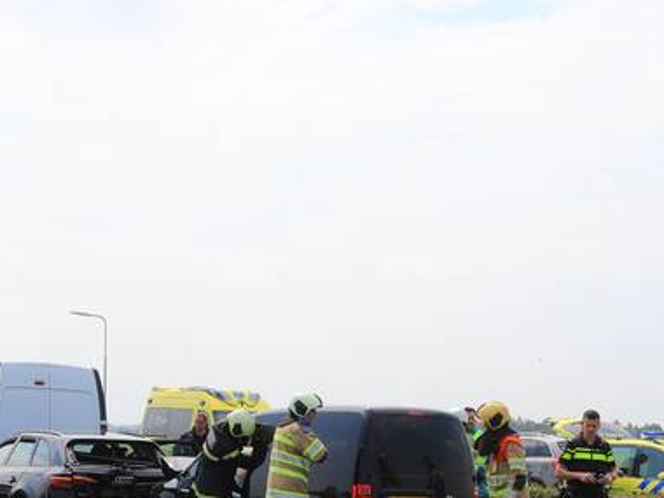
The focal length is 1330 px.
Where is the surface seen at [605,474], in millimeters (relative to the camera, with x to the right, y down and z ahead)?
(2763, 2285, 13170)

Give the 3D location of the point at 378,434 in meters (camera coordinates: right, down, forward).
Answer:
(0.46, 1.89, 13.47)

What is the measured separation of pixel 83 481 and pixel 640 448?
8.36m

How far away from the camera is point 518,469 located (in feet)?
40.4

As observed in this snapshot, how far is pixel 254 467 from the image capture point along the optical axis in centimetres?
1505

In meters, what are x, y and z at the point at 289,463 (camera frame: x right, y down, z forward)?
(-0.43, 2.13, 13.16)

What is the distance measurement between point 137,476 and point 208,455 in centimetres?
220

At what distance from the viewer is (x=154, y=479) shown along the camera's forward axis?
16793mm

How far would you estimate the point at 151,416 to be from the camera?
38571mm

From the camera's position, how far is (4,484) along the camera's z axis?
1741cm

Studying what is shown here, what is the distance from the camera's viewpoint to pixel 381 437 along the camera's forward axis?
13.5 meters

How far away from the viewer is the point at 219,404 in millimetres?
34122

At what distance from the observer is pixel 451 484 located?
537 inches

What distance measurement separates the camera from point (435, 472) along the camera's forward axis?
13595mm
